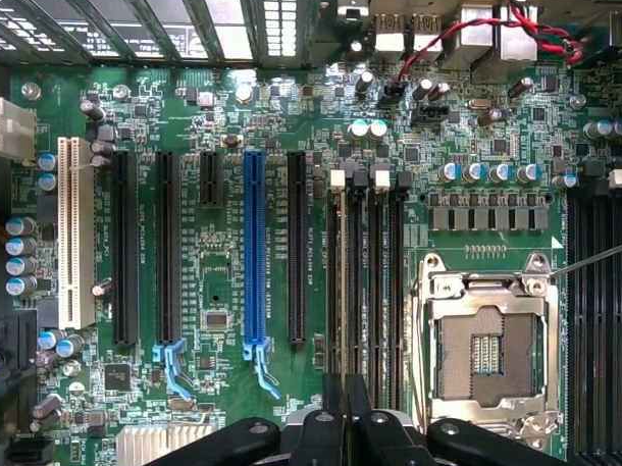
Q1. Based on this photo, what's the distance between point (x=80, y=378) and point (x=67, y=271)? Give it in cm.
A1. 5.5

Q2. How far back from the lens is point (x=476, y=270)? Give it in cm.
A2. 20.4

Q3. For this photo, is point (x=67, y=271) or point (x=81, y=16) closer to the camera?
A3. point (x=81, y=16)

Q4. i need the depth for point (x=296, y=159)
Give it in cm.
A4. 19.5

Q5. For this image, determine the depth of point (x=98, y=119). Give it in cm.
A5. 19.2

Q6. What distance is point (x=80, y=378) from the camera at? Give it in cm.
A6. 19.3

